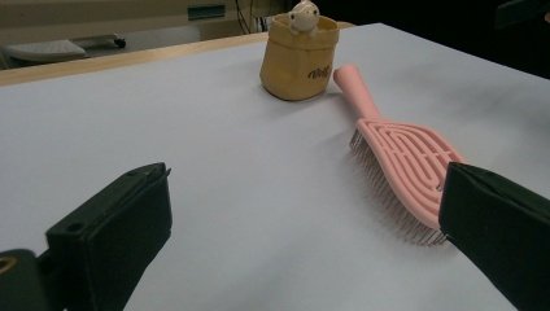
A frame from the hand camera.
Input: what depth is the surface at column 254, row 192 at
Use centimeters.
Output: 20.9 centimeters or so.
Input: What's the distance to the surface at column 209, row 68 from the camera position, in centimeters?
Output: Depth: 37.1 centimeters.
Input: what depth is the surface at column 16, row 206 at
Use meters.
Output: Depth: 0.179 meters.
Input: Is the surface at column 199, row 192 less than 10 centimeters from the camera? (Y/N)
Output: N
